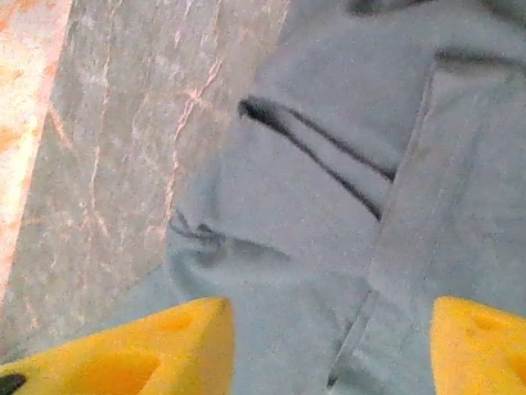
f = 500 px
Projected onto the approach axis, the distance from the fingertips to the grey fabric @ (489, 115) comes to 9.5 cm.
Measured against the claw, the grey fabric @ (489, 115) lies right.
